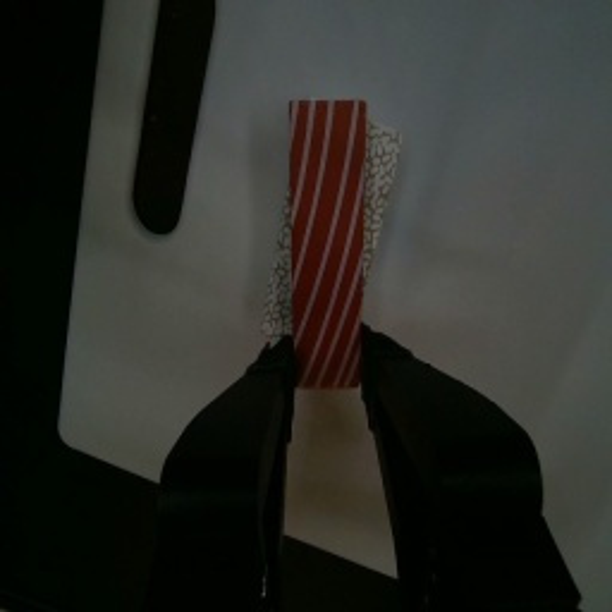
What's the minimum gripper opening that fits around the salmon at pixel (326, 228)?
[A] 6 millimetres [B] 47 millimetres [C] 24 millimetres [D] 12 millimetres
[C]

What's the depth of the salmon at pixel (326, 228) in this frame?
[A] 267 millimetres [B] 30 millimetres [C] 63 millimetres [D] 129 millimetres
[D]

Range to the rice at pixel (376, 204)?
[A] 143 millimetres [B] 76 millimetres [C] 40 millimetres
[A]

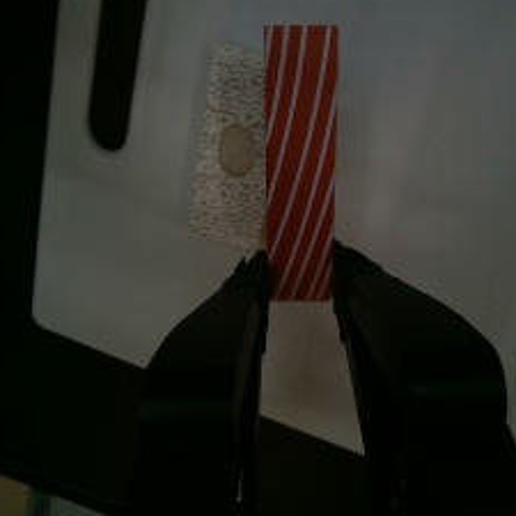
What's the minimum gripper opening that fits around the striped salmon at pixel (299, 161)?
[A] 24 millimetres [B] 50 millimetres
[A]

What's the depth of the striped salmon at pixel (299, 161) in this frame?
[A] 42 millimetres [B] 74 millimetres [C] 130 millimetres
[C]

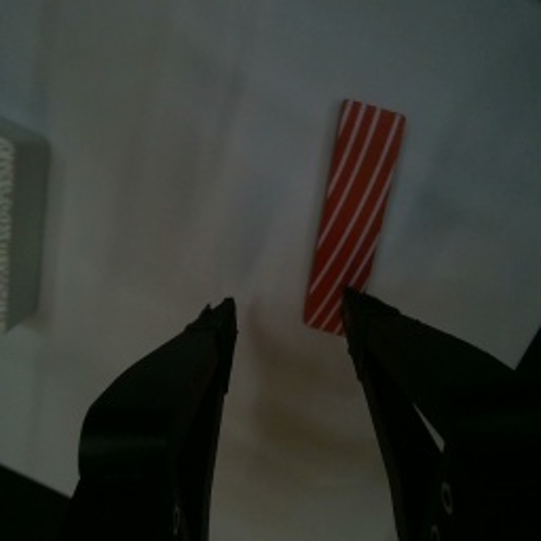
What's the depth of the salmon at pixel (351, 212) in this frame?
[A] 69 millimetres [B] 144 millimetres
[B]

